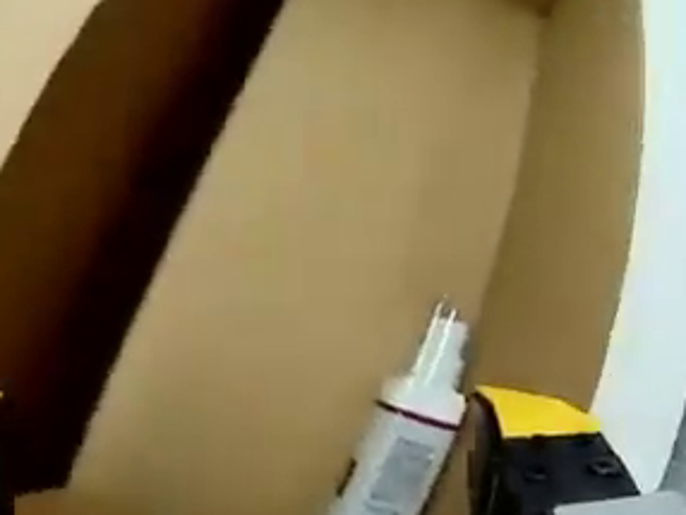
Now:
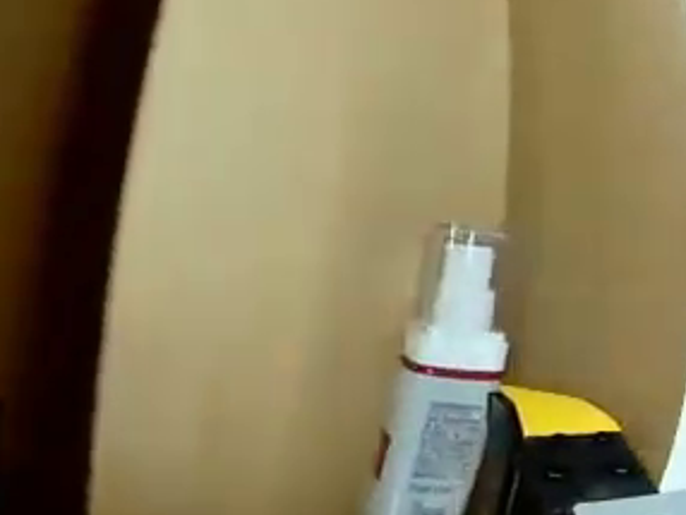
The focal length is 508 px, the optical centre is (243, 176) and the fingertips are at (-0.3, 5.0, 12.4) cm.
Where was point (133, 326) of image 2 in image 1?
[157, 335]
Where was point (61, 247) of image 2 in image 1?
[115, 255]
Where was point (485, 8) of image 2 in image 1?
[506, 135]
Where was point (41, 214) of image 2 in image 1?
[111, 223]
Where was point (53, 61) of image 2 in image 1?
[148, 103]
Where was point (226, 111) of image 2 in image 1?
[278, 175]
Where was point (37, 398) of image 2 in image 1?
[51, 377]
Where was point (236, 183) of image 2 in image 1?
[272, 235]
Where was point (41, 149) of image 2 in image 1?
[126, 171]
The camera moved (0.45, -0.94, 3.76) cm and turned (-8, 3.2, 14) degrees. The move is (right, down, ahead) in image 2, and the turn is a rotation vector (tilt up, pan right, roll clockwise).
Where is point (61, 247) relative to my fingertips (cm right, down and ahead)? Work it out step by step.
Match in image 1: (115, 255)
Lens distortion: too large to triangulate
Estimated depth ≈ 14.9 cm
Right of the camera ≈ -5.6 cm
Down from the camera ≈ 2.2 cm
Offset = (right, down, depth) − fingertips = (-5.6, 2.2, 14.9) − (-0.3, 5.0, 12.4) = (-5.3, -2.8, 2.5) cm
Between the fingers? no
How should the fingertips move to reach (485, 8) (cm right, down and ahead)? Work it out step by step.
Match in image 1: (506, 135)
Lens distortion: noticeable, but triangulation still works here
Corrected for the turn = (506, 135) rotated by (8, -3.2, -14) degrees = (452, 5)
Disparity in x = 452 − 485 = -33 px
Pixels from centre = 452 − 243 = 209 px
Depth = (focal length × move right − pixels from centre × move ahead) ÷ disparity = (508 × 0.45 − 209 × 3.76) ÷ (-33) = (228.6 − 785.84) ÷ (-33) = -557.24 ÷ (-33) = 16.9 cm
Right of the camera ≈ 9.2 cm
Down from the camera ≈ -6.4 cm
Offset = (right, down, depth) − fingertips = (9.2, -6.4, 16.9) − (-0.3, 5.0, 12.4) = (9.5, -11.4, 4.5) cm
Between the fingers? no
